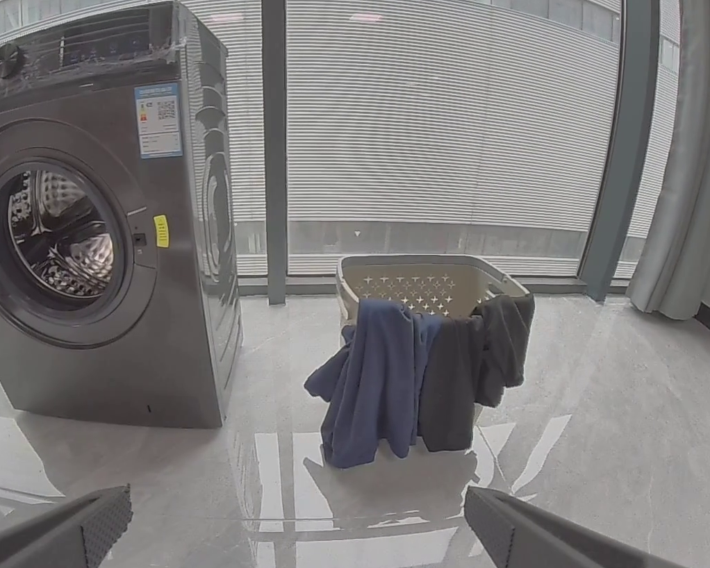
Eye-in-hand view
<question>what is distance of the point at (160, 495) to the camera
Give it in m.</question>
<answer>About 0.577 m.</answer>
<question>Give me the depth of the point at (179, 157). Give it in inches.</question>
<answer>About 19.6 in.</answer>
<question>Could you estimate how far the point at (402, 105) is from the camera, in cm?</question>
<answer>About 128.4 cm.</answer>
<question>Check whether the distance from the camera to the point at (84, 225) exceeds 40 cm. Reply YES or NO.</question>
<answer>YES.</answer>
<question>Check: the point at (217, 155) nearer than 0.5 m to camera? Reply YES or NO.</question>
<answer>NO.</answer>
